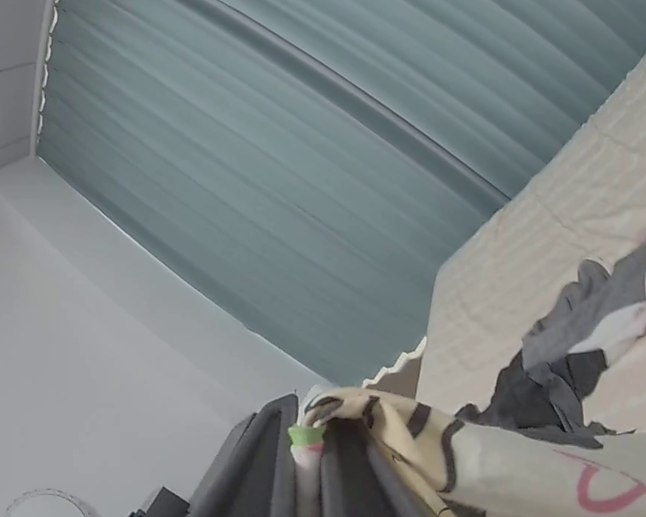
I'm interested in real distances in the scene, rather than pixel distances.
What's the spatial distance between the spot at column 264, row 324 and the spot at column 95, row 397? Reply in plain English.
The spot at column 95, row 397 lies at a distance from the spot at column 264, row 324 of about 1.14 m.
How far back from the lens is the spot at column 203, row 150? Reply in plain English.
The spot at column 203, row 150 lies at roughly 1.83 m from the camera.
Estimate the distance between the camera and the spot at column 6, row 186. Reply in plain English.
In this image, the depth of the spot at column 6, row 186 is roughly 2.07 m.
So how far away from us is the spot at column 95, row 397 in this picture? Reply in plain English.
From the viewpoint of this photo, the spot at column 95, row 397 is 2.03 m away.
In this picture, how far from the camera is the spot at column 15, row 329? Reply in plain English.
The z-distance from the camera to the spot at column 15, row 329 is 1.97 m.
How far back from the lens is the spot at column 264, row 324? Reply in plain English.
From where the picture was taken, the spot at column 264, row 324 is about 2.39 m away.
Where along the depth axis is the spot at column 610, row 36, counting from the camera? Reply in plain English.
The camera is separated from the spot at column 610, row 36 by 1.02 m.
